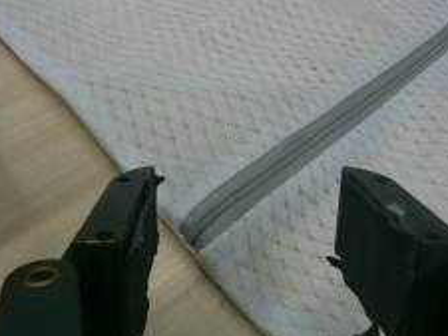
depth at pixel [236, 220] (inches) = 5.5
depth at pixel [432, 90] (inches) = 7.5
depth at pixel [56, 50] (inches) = 7.2
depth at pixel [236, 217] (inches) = 5.5
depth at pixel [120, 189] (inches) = 3.5
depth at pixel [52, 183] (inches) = 5.6
